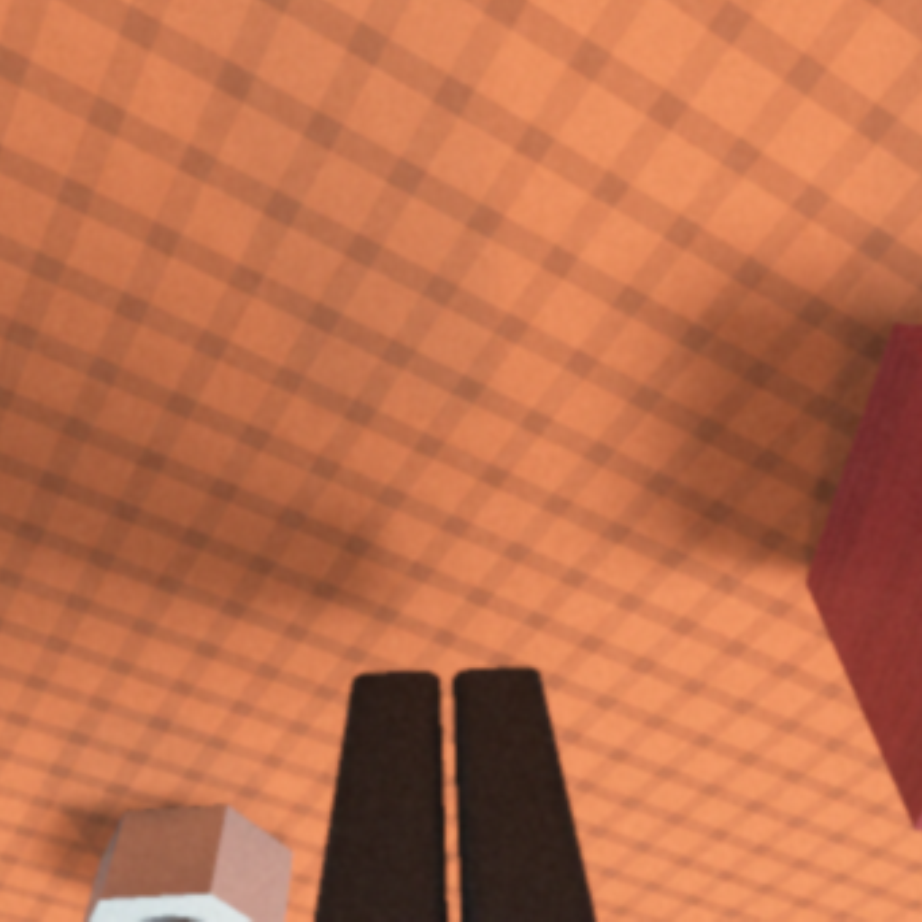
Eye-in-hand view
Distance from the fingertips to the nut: 57 mm.
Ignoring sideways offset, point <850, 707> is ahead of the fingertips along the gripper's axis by 20 mm.
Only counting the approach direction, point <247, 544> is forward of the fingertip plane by 21 mm.
